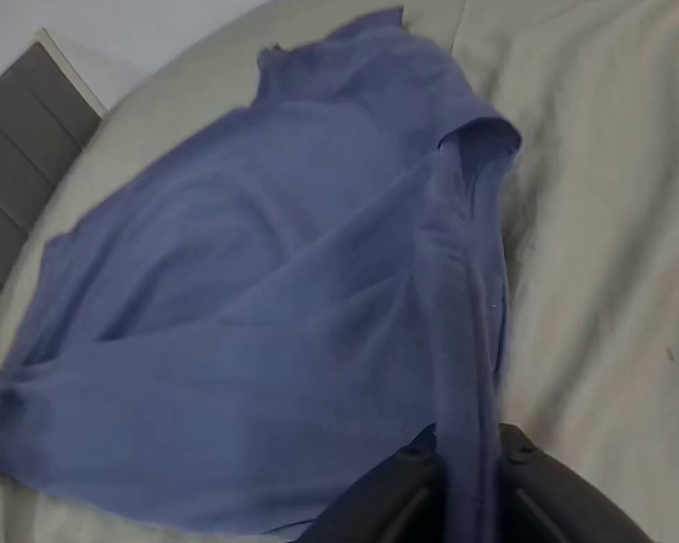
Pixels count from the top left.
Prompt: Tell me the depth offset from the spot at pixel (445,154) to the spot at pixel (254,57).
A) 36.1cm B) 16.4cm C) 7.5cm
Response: A)

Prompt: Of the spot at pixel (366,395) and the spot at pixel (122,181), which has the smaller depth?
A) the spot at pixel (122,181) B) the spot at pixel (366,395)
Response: B)

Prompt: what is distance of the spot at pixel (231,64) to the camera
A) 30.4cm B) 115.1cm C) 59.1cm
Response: C)

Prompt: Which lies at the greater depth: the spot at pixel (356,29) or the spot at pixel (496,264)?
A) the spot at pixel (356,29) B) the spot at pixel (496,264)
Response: A)

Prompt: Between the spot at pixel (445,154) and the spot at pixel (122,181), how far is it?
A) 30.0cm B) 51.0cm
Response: B)

